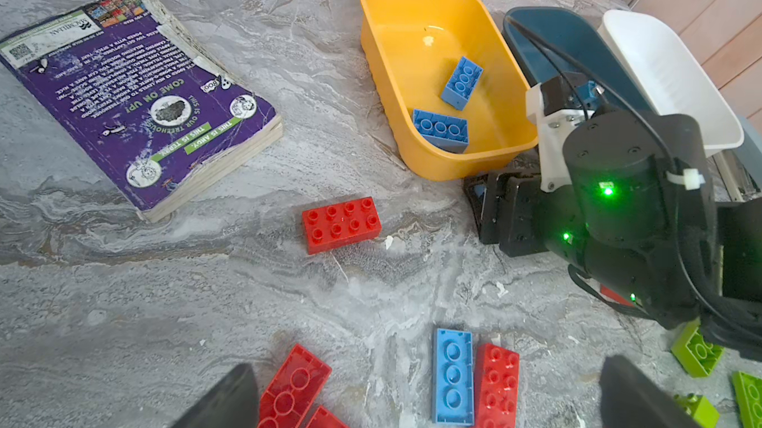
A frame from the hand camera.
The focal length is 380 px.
Q: If y increases upward from the bottom of the image, is the y of the blue brick at (x=453, y=370) minus the y of the studs-up red brick at (x=345, y=223) negative or positive?
A: negative
Q: If a gradient fades the image to black at its top edge, which of the blue brick at (x=453, y=370) or the studs-up red brick at (x=345, y=223) would be dimmed more?
A: the studs-up red brick
